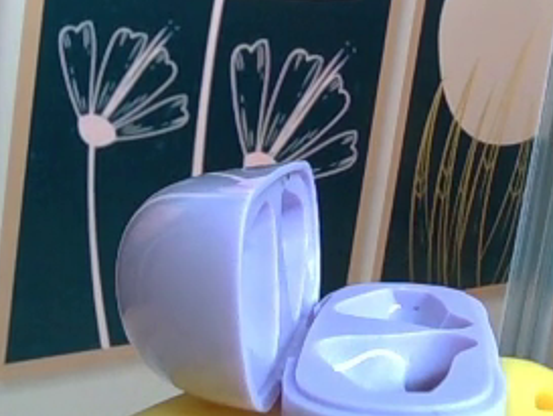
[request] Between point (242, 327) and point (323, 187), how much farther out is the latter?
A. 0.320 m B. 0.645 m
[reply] B
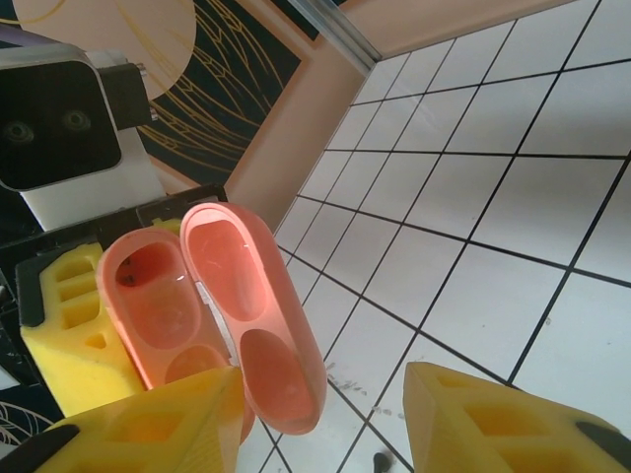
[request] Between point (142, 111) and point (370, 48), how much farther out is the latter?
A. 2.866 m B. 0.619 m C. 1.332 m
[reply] B
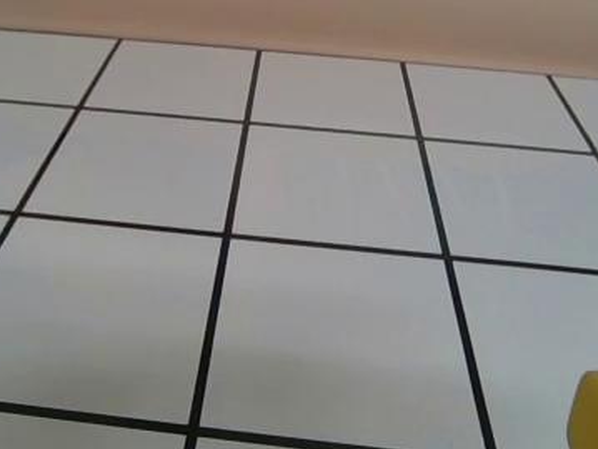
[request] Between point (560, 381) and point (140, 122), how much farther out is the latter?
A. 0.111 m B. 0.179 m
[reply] A
